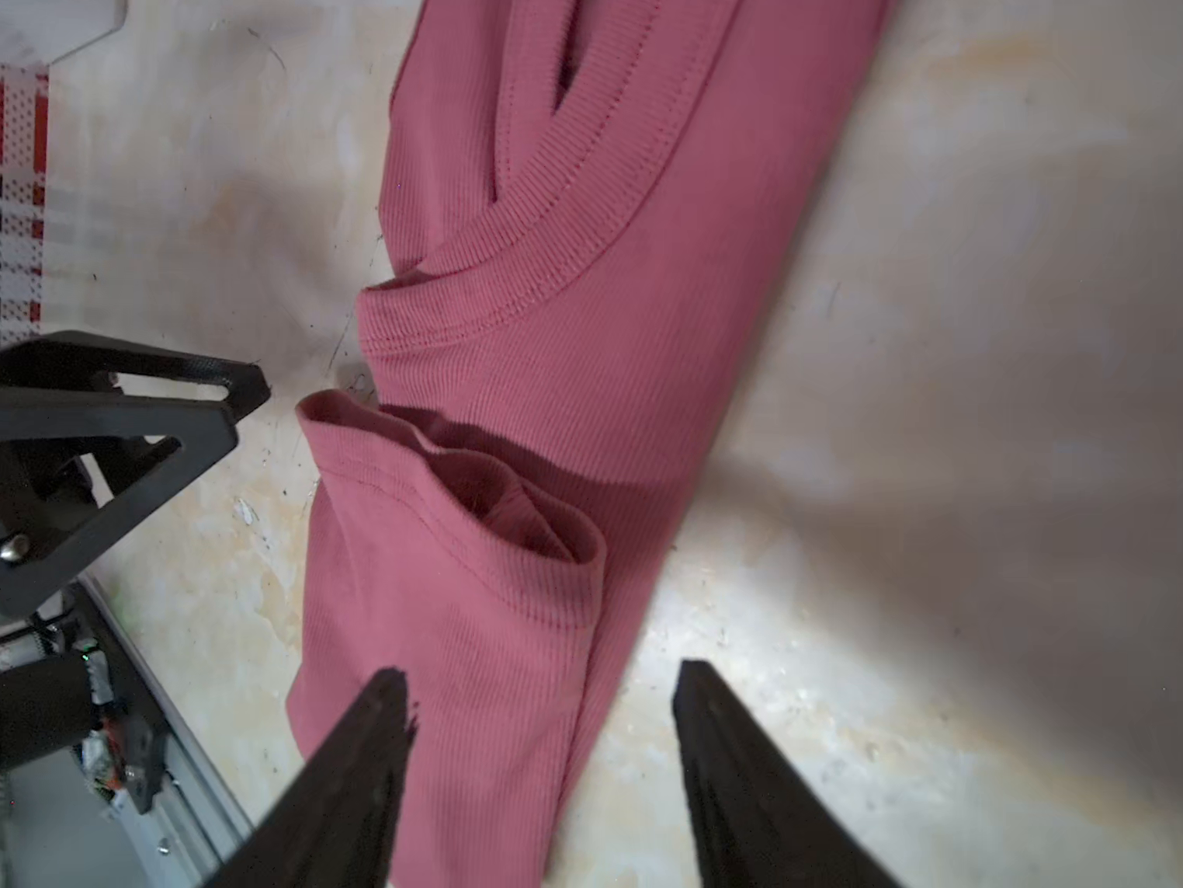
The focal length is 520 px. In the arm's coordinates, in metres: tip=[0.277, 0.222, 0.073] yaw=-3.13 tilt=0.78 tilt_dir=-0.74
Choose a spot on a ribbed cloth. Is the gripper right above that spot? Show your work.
Ribbed cloth: pixel (590, 213)
Where the gripper would land: (664, 612)
Offset right in the picture ≈ -0.012 m
Offset up in the picture ≈ 0.100 m
Picture right, in the arm's axes = (cos(yaw), sin(yaw)) = (cos(-3.13), sin(-3.13)) = (-1.000, -0.012)
Picture up, in the arm's axes = (-sin(yaw), cos(yaw)) = (0.012, -1.000)
Move = offset right * picture right + offset up * picture up = -0.012 * (-1.000, -0.012) + 0.100 * (0.012, -1.000) = (0.013, -0.100) m
New position = tip + move = (0.277, 0.222) + (0.013, -0.100) = (0.290, 0.122) m
Length of the move = sqrt(0.013^2 + (-0.100)^2) = 0.101 m
Lined up (within 0.02 m)? 0.101 >= 0.02, so no
